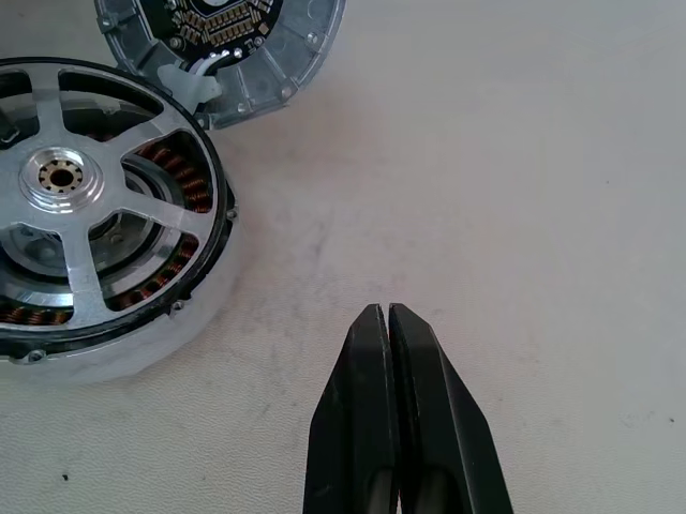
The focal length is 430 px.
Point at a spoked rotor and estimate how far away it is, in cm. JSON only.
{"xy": [97, 203], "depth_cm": 11.0}
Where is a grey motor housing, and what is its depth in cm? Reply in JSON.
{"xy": [162, 332], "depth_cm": 11.4}
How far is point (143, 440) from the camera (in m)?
0.117
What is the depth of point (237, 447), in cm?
12.0
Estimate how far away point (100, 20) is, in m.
0.133
